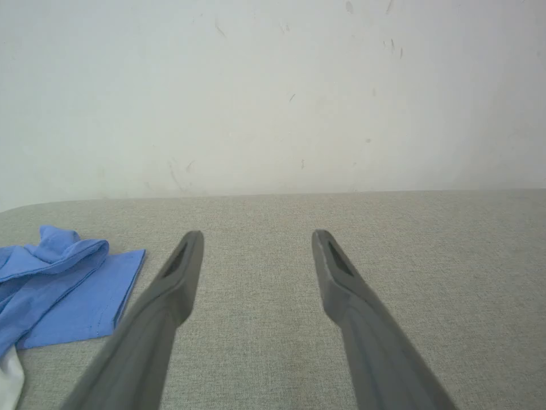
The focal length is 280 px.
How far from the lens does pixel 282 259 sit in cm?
29.8

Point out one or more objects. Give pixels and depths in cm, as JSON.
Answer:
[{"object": "garment", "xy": [7, 291], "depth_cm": 24.5}]

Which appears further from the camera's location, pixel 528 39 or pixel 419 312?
pixel 528 39

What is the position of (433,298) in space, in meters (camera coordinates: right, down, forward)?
(0.146, 0.085, 0.256)

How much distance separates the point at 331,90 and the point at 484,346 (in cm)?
41.4

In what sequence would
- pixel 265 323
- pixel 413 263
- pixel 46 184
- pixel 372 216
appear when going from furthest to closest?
pixel 46 184, pixel 372 216, pixel 413 263, pixel 265 323

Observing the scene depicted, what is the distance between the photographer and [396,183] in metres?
0.602

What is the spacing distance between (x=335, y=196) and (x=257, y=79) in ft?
0.779

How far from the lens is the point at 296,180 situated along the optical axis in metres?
0.585

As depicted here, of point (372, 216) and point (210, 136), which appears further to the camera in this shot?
point (210, 136)

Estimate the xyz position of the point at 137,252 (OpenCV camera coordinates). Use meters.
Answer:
(-0.149, 0.052, 0.302)

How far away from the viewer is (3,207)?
0.584 meters

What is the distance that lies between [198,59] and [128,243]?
310mm

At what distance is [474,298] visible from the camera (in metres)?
0.256

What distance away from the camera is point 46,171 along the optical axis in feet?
1.777

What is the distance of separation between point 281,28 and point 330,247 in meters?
0.438

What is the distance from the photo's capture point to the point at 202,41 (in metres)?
0.428

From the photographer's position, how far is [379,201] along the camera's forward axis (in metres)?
0.417
